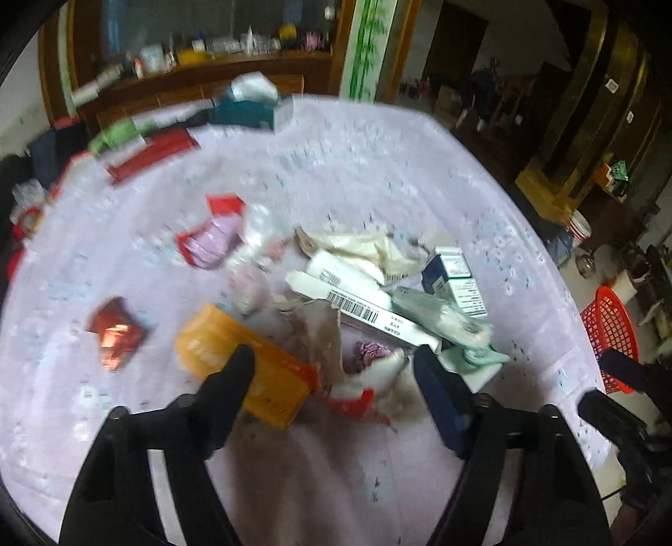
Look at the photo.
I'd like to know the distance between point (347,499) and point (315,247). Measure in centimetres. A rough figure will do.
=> 21 cm.
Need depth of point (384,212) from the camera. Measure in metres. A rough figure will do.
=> 0.31 m.
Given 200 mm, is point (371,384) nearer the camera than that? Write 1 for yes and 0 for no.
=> 1
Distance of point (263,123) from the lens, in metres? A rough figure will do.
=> 0.39 m.
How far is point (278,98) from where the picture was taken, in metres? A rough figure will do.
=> 0.39 m.
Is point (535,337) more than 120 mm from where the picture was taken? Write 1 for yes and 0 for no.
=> 1
